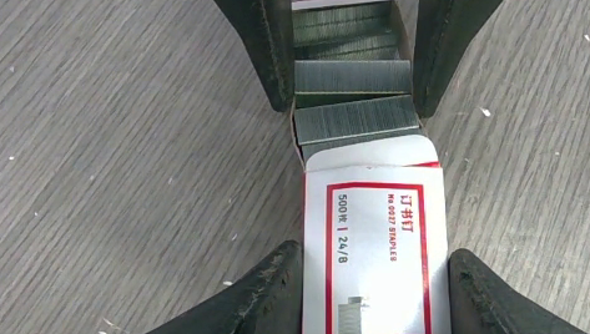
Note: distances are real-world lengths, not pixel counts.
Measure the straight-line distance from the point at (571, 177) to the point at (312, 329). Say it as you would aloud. Nine centimetres.
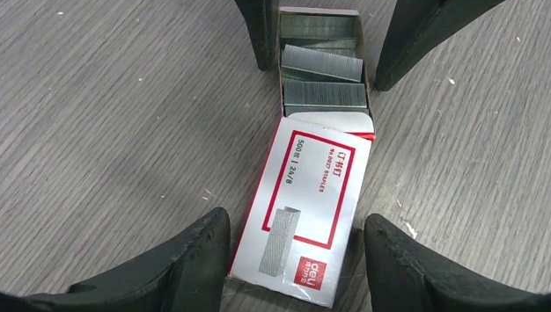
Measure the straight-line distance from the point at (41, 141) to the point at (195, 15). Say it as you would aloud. Nine centimetres.
